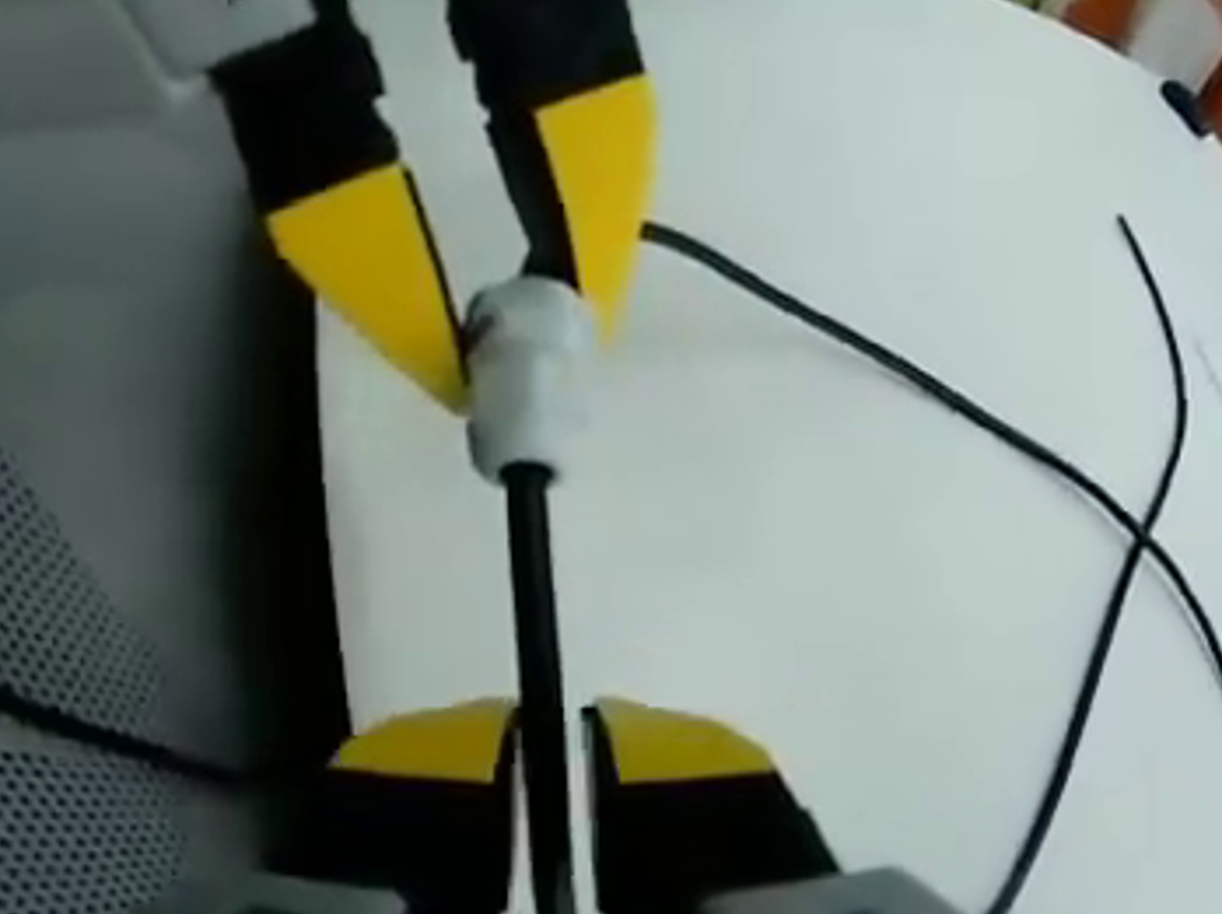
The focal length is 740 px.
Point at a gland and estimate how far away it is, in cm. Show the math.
Location: (523, 372)
Opposite edges: (525, 278), (531, 463)
Span in pixels = √((531 - 525)² + (463 - 278)²) = 185 px
Physical span ≈ 3.1 cm
Distance = focal length × physical span / span in pixels = 740 × 3.1 / 185 = 12.4 cm
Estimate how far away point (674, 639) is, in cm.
21.5
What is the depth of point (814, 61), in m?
0.42
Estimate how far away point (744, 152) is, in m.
0.35
